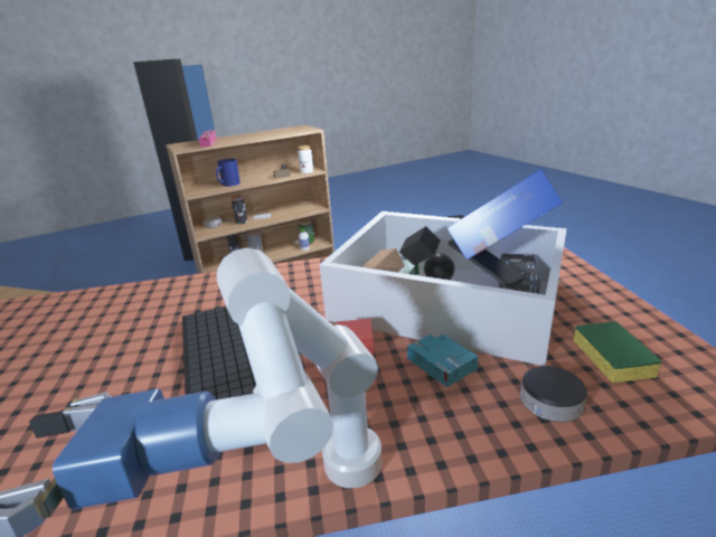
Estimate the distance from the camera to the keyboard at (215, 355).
Its depth is about 777 mm.
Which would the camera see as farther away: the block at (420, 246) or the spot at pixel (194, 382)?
That's the block at (420, 246).
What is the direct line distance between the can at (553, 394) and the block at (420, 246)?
That's roughly 364 mm.
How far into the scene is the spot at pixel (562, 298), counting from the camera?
Around 903 mm.
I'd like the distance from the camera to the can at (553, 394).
Somewhere near 617 mm.
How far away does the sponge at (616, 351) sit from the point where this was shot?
Somewhere near 695 mm.
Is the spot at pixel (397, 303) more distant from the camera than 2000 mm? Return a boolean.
false
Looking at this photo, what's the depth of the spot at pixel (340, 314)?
Looks like 864 mm.
